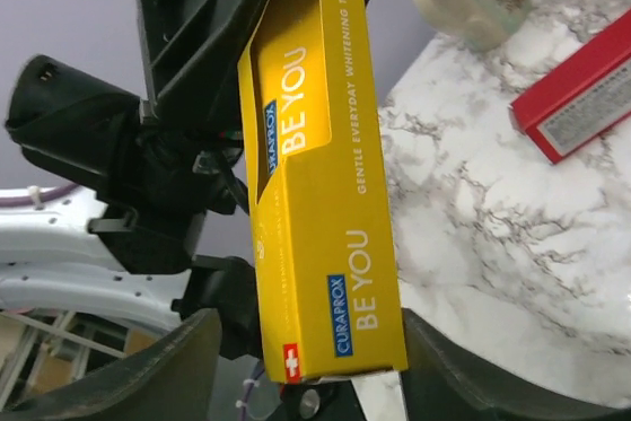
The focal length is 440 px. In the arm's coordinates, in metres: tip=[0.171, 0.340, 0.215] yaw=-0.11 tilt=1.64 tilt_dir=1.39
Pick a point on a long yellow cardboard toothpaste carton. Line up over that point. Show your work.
Long yellow cardboard toothpaste carton: at (329, 300)
Going straight down, the gripper lands at: (305, 319)
Offset right in the image ~ 0.025 m
Offset up in the image ~ -0.015 m, ignoring height (the point only appears above the landing spot because of the viewpoint)
Image right, in the arm's axes = (cos(yaw), sin(yaw)) = (cos(-0.11), sin(-0.11)) = (0.994, -0.110)
Image up, in the arm's axes = (-sin(yaw), cos(yaw)) = (0.110, 0.994)
Move = offset right * image right + offset up * image up = 0.025 * (0.994, -0.110) + (-0.015) * (0.110, 0.994) = (0.023, -0.018) m
Target = tip + move = (0.171, 0.340) + (0.023, -0.018) = (0.194, 0.322) m
Length of the move = sqrt(0.023**2 + (-0.018)**2) = 0.029 m
Already lined up (within 0.02 m)? 0.029 >= 0.02, so no
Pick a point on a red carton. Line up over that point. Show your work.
Red carton: at (630, 63)
Going straight down, the gripper lands at: (305, 319)
Offset right in the image ~ 0.152 m
Offset up in the image ~ 0.207 m
Image right, in the arm's axes = (cos(yaw), sin(yaw)) = (cos(-0.11), sin(-0.11)) = (0.994, -0.110)
Image up, in the arm's axes = (-sin(yaw), cos(yaw)) = (0.110, 0.994)
Move = offset right * image right + offset up * image up = 0.152 * (0.994, -0.110) + 0.207 * (0.110, 0.994) = (0.174, 0.189) m
Target = tip + move = (0.171, 0.340) + (0.174, 0.189) = (0.345, 0.529) m
Length of the move = sqrt(0.174**2 + 0.189**2) = 0.257 m
Already lined up (within 0.02 m)? 0.257 >= 0.02, so no
